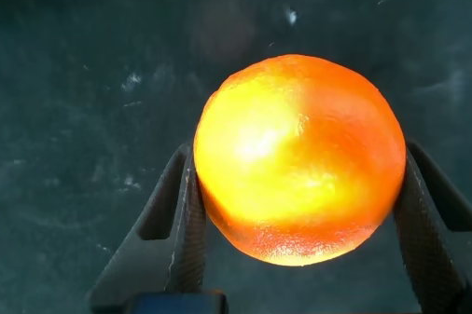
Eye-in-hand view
Prompt: Looking at this photo, what's the depth of the orange fruit?
(A) 0.047 m (B) 0.142 m (C) 0.082 m
Response: C

Prompt: What does the orange fruit measure across?
(A) 0.067 m (B) 0.138 m
Response: A

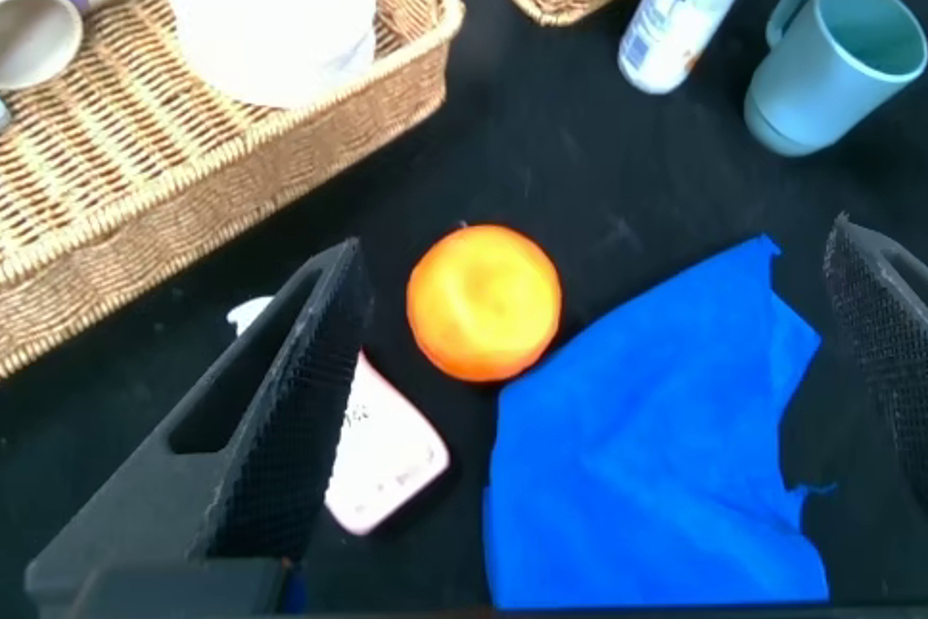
Prompt: Looking at this photo, what's the depth of the orange fruit?
(A) 0.282 m (B) 0.044 m (C) 0.152 m (D) 0.082 m
Response: A

